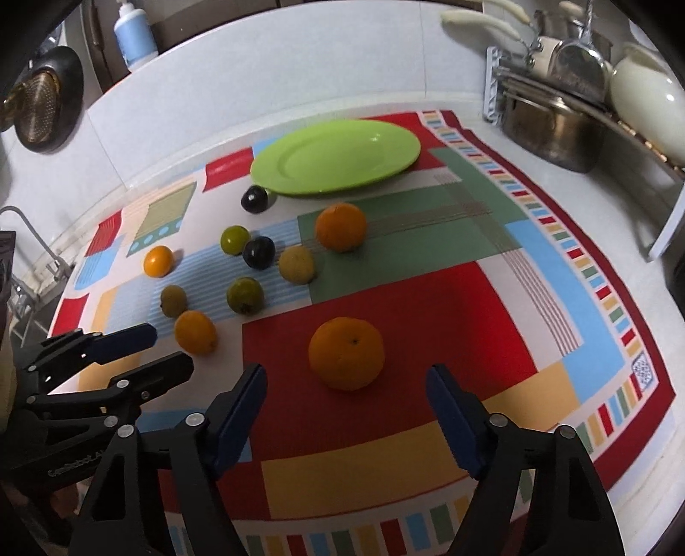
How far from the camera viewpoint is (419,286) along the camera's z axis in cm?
18.2

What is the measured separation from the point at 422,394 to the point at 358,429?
42 mm

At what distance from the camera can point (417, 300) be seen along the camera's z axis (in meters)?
0.176

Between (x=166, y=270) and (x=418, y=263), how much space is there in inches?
9.50

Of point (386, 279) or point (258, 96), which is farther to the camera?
point (258, 96)

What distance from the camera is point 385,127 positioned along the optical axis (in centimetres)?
32.4

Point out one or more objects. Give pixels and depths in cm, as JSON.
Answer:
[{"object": "patchwork cloth", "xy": [428, 300], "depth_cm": 17.5}, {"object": "large orange", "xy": [346, 353], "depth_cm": 12.7}, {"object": "green plate", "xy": [338, 156], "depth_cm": 30.7}]

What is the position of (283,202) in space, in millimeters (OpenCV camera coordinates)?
(-68, -99, 268)

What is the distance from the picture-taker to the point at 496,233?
0.204 meters

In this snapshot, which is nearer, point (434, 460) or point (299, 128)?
point (434, 460)

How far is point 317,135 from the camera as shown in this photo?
0.345 meters

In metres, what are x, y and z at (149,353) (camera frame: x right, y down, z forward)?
(-0.171, 0.052, 0.178)

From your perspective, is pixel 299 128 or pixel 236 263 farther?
pixel 299 128

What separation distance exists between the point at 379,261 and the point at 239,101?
35.2 centimetres

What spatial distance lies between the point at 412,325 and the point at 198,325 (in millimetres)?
143

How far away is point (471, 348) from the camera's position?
15.0 cm

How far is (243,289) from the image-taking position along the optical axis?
17.3 centimetres

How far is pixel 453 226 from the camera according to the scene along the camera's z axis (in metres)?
0.214
